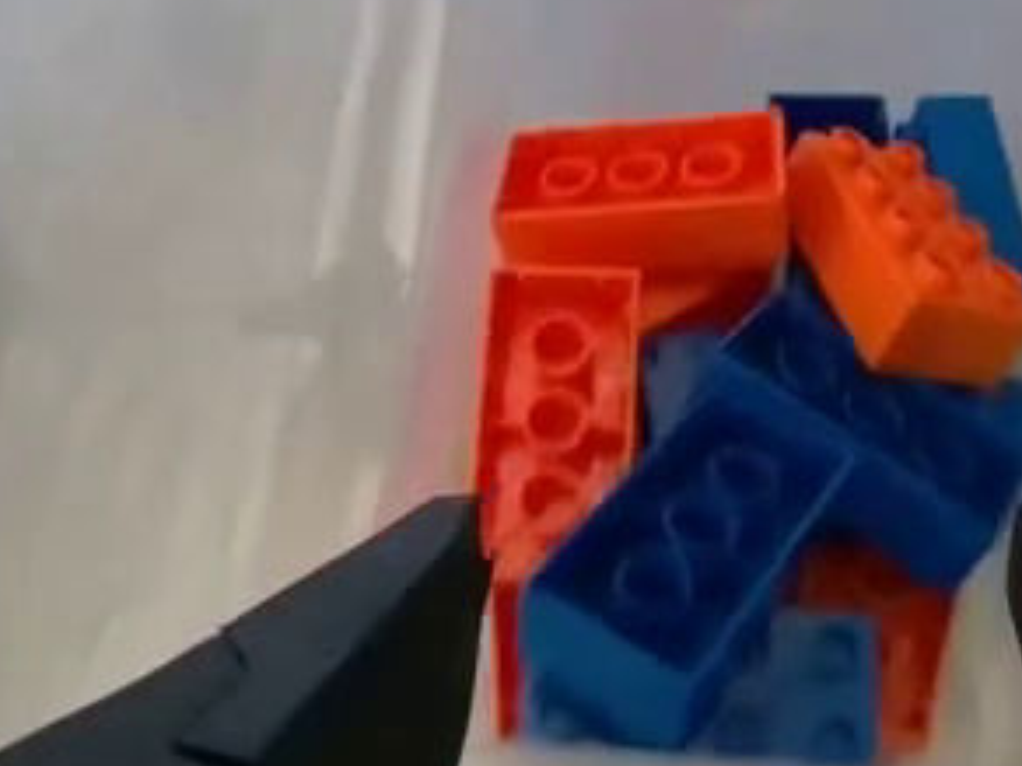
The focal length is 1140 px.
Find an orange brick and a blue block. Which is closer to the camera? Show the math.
Orange brick: pixel (932, 302), depth ≈ 22.3 cm
Blue block: pixel (652, 592), depth ≈ 18.8 cm
Depths: 18.8 < 22.3
Answer: blue block
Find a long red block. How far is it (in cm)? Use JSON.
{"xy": [558, 400], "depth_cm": 22.6}
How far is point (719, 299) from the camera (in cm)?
25.4
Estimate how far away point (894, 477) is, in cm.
20.9
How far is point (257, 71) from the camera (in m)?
0.348
